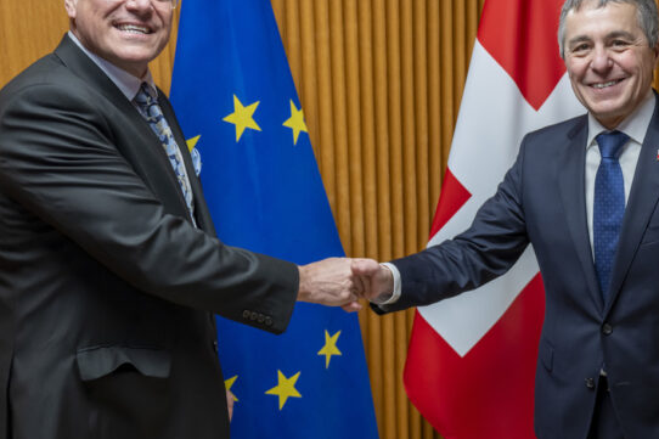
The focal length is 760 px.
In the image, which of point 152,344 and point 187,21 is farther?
point 187,21

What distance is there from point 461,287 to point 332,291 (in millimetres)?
379

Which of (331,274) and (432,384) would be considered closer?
(331,274)

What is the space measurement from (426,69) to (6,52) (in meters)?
1.33

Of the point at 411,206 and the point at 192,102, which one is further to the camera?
the point at 411,206

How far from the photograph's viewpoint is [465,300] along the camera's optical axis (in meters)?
2.42

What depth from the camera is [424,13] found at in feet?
8.59

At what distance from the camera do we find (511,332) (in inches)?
95.0

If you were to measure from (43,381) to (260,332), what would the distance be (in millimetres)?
823

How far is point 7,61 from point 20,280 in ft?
2.96

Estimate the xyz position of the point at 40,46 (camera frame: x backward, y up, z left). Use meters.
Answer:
(-2.34, 0.52, 0.86)

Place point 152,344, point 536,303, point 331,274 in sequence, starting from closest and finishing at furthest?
point 152,344 < point 331,274 < point 536,303

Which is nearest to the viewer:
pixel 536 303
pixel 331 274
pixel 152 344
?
pixel 152 344

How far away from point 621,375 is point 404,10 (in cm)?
144

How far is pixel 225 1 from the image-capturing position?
2.25 metres

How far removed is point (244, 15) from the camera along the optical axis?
2.24 metres

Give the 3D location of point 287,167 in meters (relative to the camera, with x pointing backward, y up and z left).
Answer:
(-2.31, 0.16, 0.13)

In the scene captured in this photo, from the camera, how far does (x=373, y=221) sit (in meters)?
2.72

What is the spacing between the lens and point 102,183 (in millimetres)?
1600

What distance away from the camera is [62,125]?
5.21 ft

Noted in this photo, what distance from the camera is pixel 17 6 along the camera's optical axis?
2.29 meters

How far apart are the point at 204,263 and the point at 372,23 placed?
4.23 feet

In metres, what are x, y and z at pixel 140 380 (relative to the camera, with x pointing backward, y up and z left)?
(-1.68, -0.35, 0.41)
